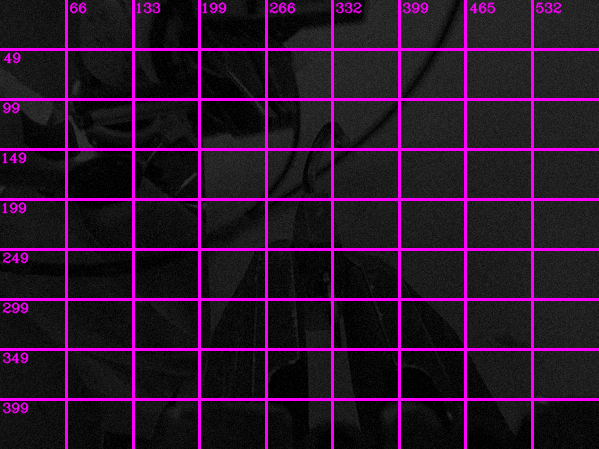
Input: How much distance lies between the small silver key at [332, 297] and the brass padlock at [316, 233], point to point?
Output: 1.4 centimetres
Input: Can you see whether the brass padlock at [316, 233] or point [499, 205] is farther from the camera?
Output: Point [499, 205]
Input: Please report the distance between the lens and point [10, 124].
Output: 29.4 centimetres
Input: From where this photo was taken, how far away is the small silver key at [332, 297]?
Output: 8.8 centimetres
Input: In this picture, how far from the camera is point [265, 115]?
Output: 15.3 centimetres
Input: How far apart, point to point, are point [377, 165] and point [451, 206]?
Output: 7.6 centimetres
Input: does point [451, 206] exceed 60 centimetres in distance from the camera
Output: No
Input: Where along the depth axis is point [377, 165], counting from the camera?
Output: 32.0 centimetres
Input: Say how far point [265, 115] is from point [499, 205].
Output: 15.7 centimetres
